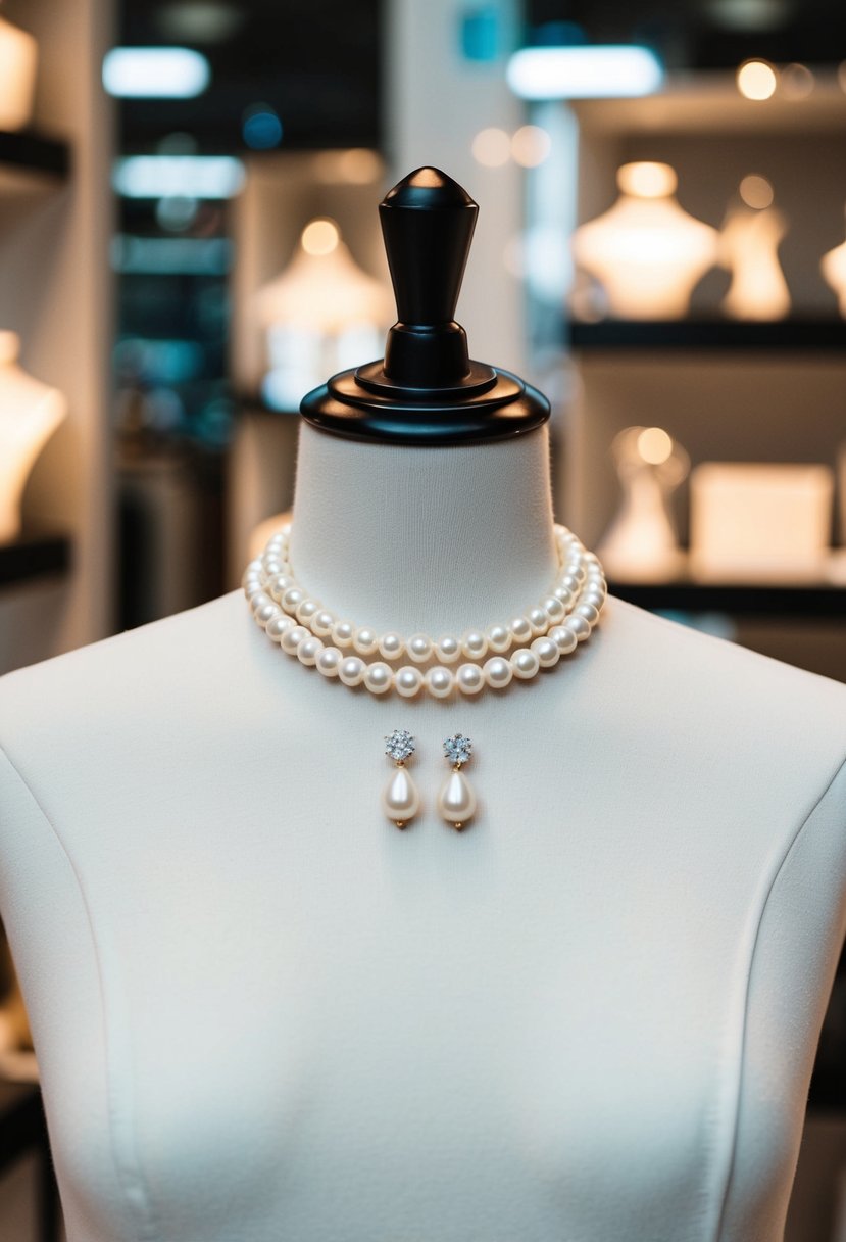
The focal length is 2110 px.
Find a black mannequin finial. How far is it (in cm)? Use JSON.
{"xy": [427, 339], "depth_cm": 87.8}
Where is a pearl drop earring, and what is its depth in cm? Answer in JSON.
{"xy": [400, 780], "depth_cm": 86.1}
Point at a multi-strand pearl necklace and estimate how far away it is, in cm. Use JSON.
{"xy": [420, 650], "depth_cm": 89.1}
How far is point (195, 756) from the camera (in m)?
0.884
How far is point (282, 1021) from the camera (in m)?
0.827
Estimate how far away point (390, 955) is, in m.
0.839
